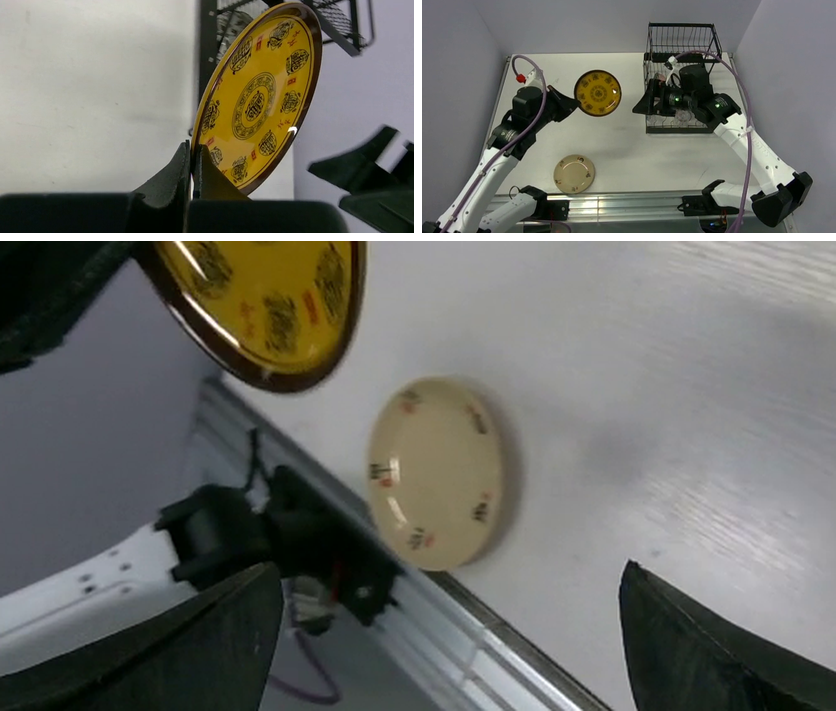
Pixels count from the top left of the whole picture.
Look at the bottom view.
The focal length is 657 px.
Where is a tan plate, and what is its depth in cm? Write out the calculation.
Position in the image: (438, 472)
Edge pixels: (437, 378), (437, 569)
Apparent span = 569 - 378 = 191 px
Real span ≈ 15.1 cm
Distance = focal length × real span / apparent span = 657 × 15.1 / 191 = 51.9 cm
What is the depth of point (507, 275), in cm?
47.8
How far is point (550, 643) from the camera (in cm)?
46.8
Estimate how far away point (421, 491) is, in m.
0.541
